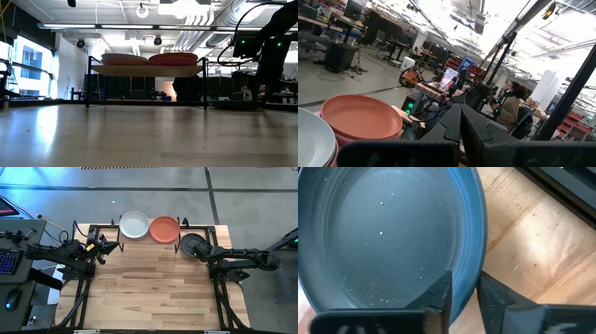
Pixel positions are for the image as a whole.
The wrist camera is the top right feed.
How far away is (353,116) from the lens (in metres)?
0.412

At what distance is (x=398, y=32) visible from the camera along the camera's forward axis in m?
5.452

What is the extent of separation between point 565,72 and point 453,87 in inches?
154.40

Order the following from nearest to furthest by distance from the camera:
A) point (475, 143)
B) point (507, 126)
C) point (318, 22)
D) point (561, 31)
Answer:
point (475, 143) → point (507, 126) → point (318, 22) → point (561, 31)

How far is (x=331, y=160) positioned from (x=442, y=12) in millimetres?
5523

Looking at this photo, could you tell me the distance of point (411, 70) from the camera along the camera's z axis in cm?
459.3

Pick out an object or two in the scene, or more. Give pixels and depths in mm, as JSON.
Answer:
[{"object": "seated person", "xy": [511, 111], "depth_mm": 1989}]

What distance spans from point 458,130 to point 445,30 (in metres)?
5.536

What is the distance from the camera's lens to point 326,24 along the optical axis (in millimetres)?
2912

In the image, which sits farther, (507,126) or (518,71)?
(518,71)

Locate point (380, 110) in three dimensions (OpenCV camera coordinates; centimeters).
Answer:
(-21.9, 8.4, 48.5)

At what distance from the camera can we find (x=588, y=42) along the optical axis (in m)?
2.990

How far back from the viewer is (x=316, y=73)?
271.8cm

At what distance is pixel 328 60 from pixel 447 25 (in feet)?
11.799

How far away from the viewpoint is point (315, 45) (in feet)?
10.526

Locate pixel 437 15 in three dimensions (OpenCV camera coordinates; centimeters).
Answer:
(-34.4, -238.0, 518.0)

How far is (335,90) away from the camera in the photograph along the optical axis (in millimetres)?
2467

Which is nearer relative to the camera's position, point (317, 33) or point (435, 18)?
point (317, 33)
